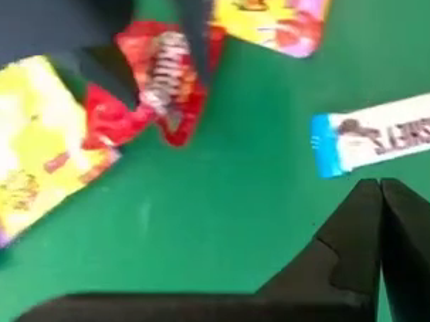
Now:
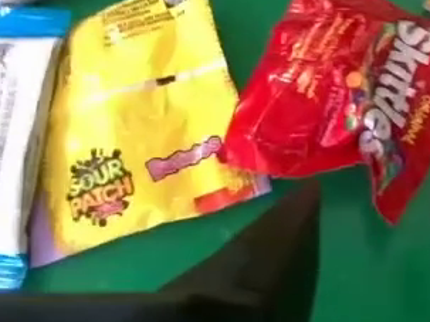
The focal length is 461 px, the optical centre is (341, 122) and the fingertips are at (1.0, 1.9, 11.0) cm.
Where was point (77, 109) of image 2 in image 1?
out of view
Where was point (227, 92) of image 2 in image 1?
[76, 111]
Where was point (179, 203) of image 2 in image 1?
[71, 182]
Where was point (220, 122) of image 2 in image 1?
[80, 129]
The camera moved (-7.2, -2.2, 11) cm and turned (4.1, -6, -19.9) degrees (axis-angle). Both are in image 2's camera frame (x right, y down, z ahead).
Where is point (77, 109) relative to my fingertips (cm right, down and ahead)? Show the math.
Match in image 1: out of view, so can't triangulate
Estimated depth ≈ 14.9 cm
Right of the camera = (x - centre x) × depth / focal length = (77 - 341) × 14.9 / 461 = -8.5 cm
Down from the camera = (y - centre y) × depth / focal length = (109 - 122) × 14.9 / 461 = -0.4 cm
From the fingertips = (right, down, depth) - fingertips = (-8.5, -0.4, 14.9) - (1.0, 1.9, 11.0) = (-9.5, -2.3, 3.9) cm
If I closed now, would that point be between the fingertips? no
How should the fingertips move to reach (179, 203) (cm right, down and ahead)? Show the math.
Match in image 1: (71, 182)
Lens distortion: small
With the camera's turn undone = (71, 182) rotated by (-4.1, 6, 19.9) degrees = (121, 128)
Shift in y = 128 - 203 = -75 px
Pixels from centre = 128 - 122 = 6 px
Depth = (focal length × move down - pixels from centre × move ahead) / shift = (461 × (-2.2) - 6 × 11) / (-75) = (-1014.2 - 66) / (-75) = -1080.2 / (-75) = 14.4 cm
Right of the camera = (x - centre x) × depth / focal length = (179 - 341) × 14.4 / 461 = -5.1 cm
Down from the camera = (y - centre y) × depth / focal length = (203 - 122) × 14.4 / 461 = 2.5 cm
From the fingertips = (right, down, depth) - fingertips = (-5.1, 2.5, 14.4) - (1.0, 1.9, 11.0) = (-6.1, 0.6, 3.4) cm
If I closed now, would that point be between the fingertips? no
